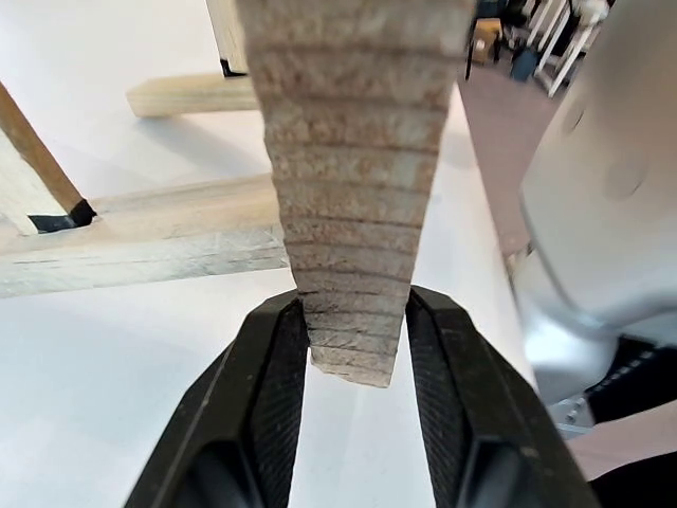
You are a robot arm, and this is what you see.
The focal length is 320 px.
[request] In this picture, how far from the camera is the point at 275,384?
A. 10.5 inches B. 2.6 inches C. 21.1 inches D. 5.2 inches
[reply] B
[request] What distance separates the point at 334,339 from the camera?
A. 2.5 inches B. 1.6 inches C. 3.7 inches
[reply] C
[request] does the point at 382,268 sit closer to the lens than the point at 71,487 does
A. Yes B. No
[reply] A
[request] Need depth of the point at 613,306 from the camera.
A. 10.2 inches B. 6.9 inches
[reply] B
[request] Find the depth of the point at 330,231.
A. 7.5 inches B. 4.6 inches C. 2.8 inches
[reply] C
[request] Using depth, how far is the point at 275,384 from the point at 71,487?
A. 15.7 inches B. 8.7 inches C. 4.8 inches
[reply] C
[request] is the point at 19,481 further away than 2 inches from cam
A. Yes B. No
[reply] A
